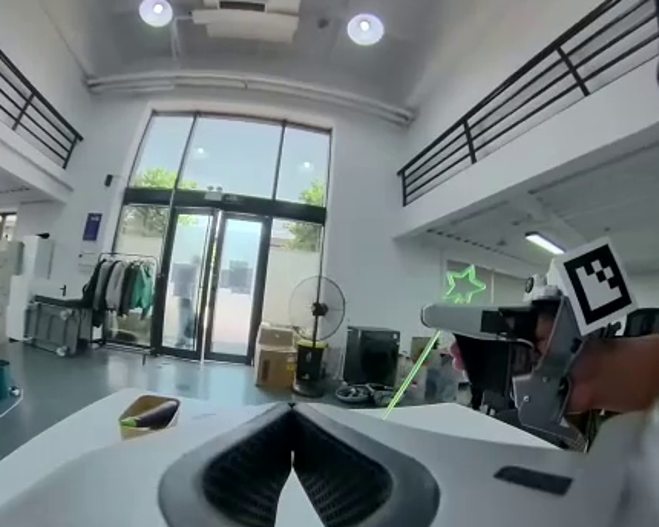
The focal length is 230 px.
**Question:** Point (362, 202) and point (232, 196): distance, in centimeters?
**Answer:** 230.9 centimeters

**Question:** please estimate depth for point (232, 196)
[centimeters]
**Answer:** 370.4 centimeters

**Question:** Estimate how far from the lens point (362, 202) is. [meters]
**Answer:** 4.251 meters

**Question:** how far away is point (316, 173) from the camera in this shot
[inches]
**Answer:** 172.4 inches

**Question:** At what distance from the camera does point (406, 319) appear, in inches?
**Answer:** 163.4 inches

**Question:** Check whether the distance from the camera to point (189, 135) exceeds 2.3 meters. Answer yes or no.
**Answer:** yes

